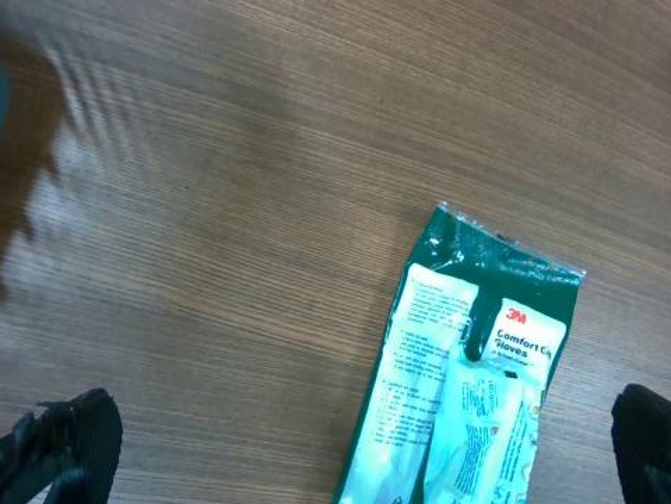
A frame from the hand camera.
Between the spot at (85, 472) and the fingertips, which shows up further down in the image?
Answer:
the spot at (85, 472)
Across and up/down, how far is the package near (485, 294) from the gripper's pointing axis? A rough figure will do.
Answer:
7 centimetres to the right; 9 centimetres down
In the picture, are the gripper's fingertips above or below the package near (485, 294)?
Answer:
below
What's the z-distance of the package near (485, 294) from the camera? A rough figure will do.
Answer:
about 32 centimetres
